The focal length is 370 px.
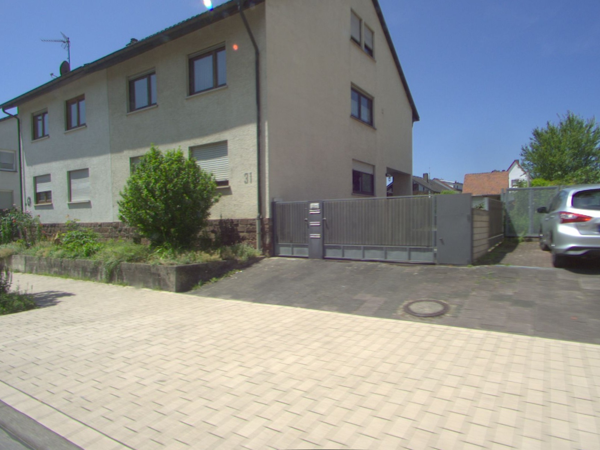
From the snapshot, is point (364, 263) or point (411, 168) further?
point (411, 168)

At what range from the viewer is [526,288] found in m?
5.77

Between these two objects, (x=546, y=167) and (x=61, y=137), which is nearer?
(x=61, y=137)

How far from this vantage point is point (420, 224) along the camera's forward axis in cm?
783

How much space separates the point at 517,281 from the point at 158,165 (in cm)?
855

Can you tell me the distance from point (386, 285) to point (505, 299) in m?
2.01

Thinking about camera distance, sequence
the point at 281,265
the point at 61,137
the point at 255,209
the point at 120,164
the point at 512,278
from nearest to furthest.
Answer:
1. the point at 512,278
2. the point at 281,265
3. the point at 255,209
4. the point at 120,164
5. the point at 61,137

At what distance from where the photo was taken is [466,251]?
729cm

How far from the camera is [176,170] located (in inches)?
374

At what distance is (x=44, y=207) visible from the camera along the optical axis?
1821 cm

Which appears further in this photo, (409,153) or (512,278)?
(409,153)

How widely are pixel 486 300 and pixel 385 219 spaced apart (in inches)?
126

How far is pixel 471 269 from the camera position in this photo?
7108mm

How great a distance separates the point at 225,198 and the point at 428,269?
6.35m

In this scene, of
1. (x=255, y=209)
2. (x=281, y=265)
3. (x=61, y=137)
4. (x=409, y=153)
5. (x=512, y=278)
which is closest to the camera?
(x=512, y=278)

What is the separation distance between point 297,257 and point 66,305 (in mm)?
5278

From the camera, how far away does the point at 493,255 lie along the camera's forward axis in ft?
28.0

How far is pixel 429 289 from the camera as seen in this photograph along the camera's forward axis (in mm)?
6280

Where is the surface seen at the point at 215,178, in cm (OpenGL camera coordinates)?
(-240, 126, -1065)

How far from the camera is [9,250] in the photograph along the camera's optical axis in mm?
13178

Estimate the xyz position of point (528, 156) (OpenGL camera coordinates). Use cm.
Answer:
(1745, 507, -2724)

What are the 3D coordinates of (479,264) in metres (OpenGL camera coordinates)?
(3.69, -0.79, -7.34)

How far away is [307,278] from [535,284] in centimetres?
427
